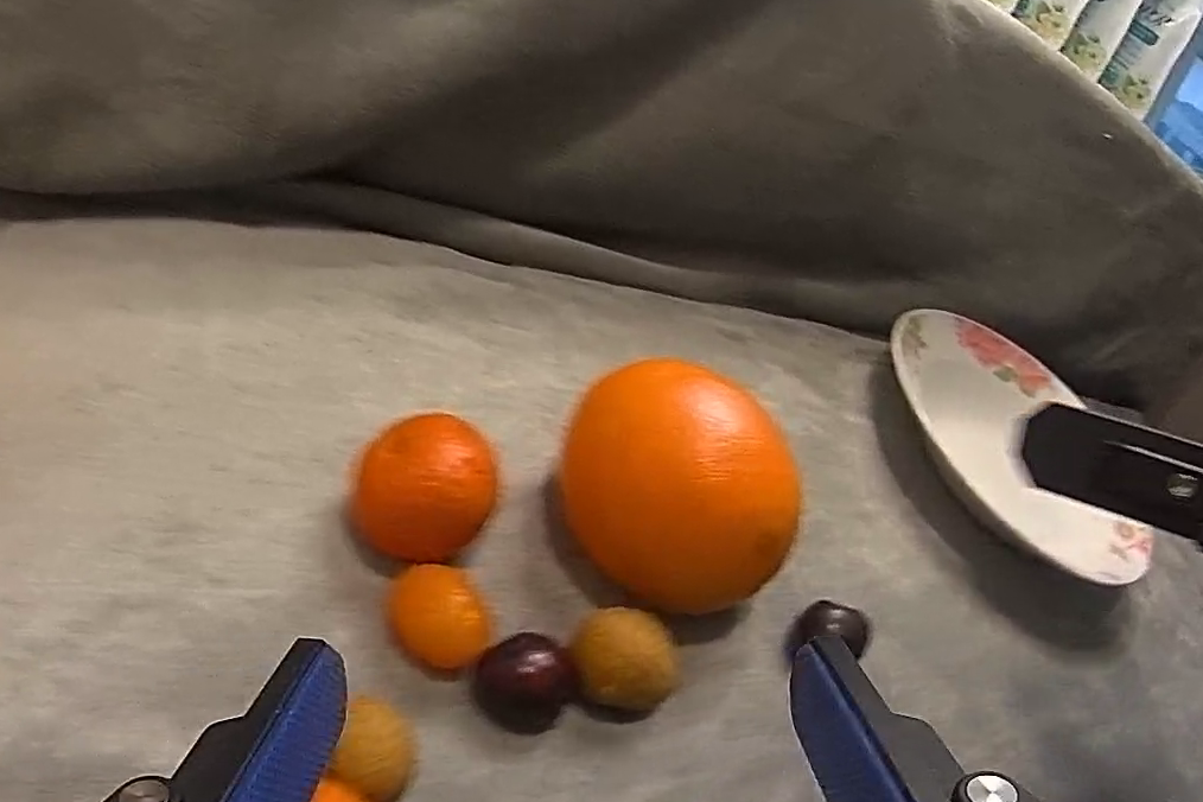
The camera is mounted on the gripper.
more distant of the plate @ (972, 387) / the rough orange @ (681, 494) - The plate.
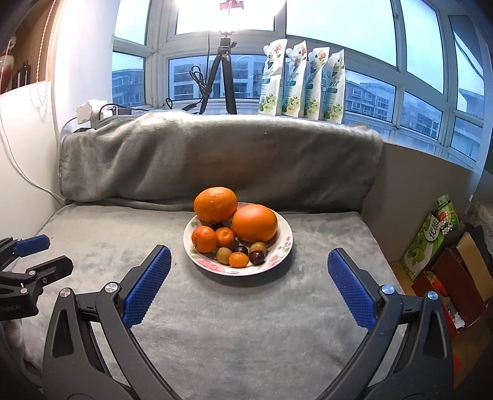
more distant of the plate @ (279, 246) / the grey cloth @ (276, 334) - The plate.
